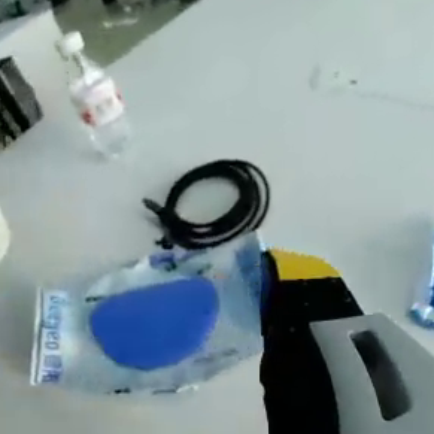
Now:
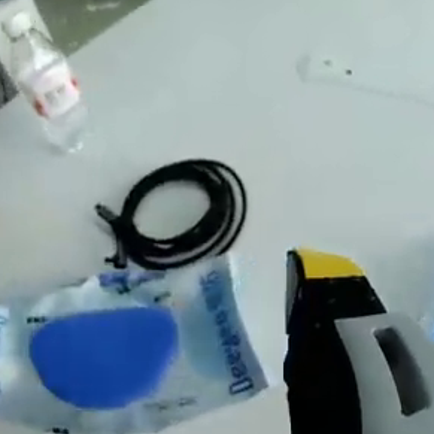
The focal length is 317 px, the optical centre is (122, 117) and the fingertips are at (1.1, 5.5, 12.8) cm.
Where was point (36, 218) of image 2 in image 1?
[86, 214]
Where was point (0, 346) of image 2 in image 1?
[62, 324]
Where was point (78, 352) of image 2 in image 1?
[134, 322]
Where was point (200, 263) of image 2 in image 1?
[234, 240]
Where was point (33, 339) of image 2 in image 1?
[92, 315]
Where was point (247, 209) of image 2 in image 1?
[270, 197]
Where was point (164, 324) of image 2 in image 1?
[207, 292]
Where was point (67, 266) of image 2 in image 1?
[115, 253]
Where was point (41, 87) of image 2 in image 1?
[92, 99]
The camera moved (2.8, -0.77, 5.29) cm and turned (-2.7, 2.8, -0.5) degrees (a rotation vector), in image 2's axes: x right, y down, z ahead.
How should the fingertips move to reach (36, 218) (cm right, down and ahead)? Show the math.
Same point in image 1: (86, 214)
Lens distortion: too large to triangulate
Depth by eye ~ 31.0 cm
Right of the camera ~ -9.0 cm
Down from the camera ~ 10.5 cm
Offset = (right, down, depth) - fingertips = (-9.0, 10.5, 31.0) - (1.1, 5.5, 12.8) = (-10.1, 5.0, 18.2) cm
Between the fingers? no
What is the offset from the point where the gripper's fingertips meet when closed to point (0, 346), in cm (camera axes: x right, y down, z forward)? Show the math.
Same point in image 1: (62, 324)
Lens distortion: too large to triangulate
Depth by eye ~ 18.7 cm
Right of the camera ~ -9.6 cm
Down from the camera ~ 18.0 cm
Offset = (right, down, depth) - fingertips = (-9.6, 18.0, 18.7) - (1.1, 5.5, 12.8) = (-10.7, 12.5, 5.9) cm
Between the fingers? no
